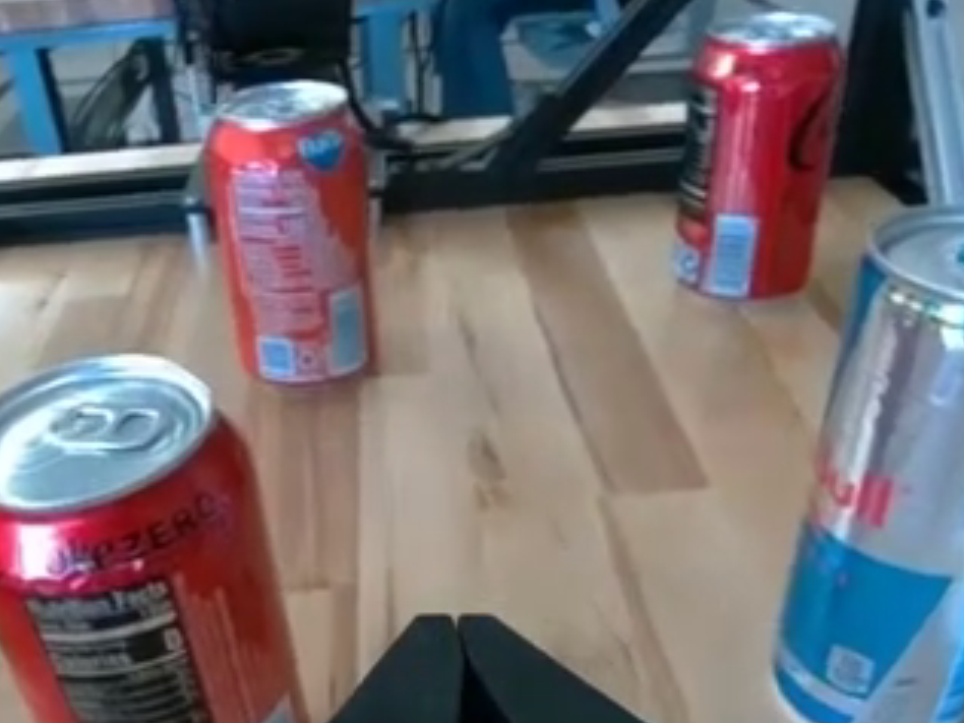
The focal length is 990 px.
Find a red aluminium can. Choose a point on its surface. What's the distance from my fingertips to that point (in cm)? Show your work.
Where the fingertips would meet: at (461, 663), depth ≈ 11.0 cm
Red aluminium can: at (285, 160), depth ≈ 38.5 cm
Forward = object depth - fingertip depth = 38.5 - 11.0 = 27.5 cm
Right of the fingertips ≈ -4.3 cm
Down from the fingertips ≈ -14.8 cm
Straight-line distance = sqrt(forward^2 + right^2 + down^2) = sqrt(27.5^2 + (-4.3)^2 + (-14.8)^2) = 31.5 cm
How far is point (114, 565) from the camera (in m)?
0.188
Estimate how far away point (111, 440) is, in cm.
19.9
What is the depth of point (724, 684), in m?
0.294
